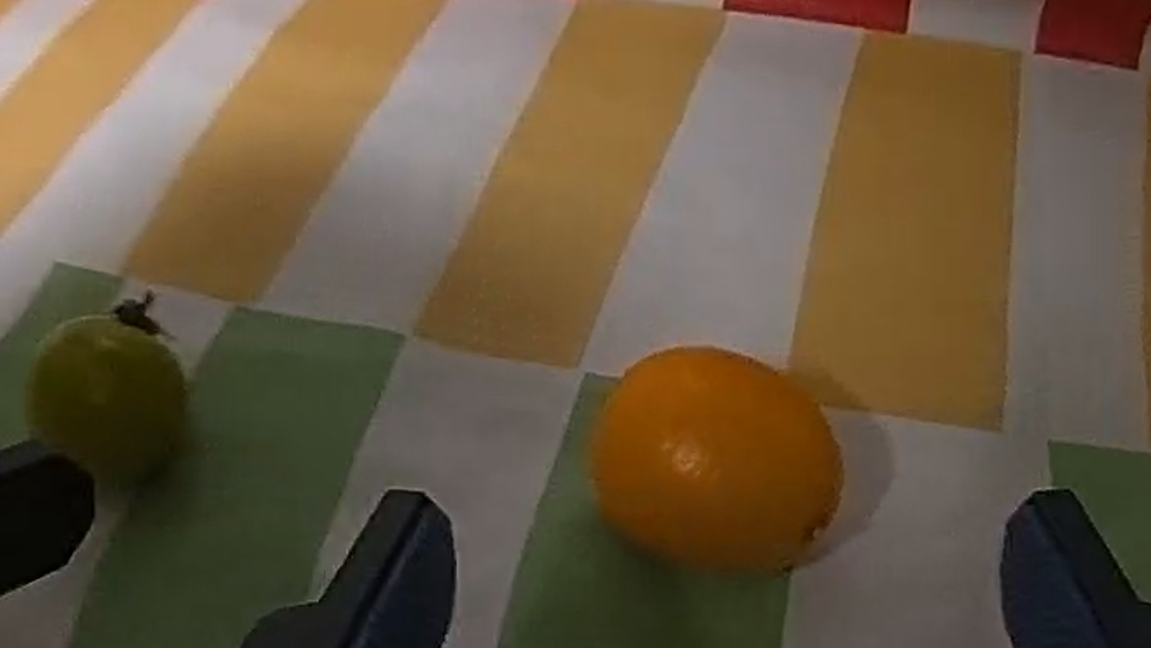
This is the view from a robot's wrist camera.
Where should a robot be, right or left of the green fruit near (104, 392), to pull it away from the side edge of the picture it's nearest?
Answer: Right
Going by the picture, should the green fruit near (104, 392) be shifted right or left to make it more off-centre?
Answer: Left
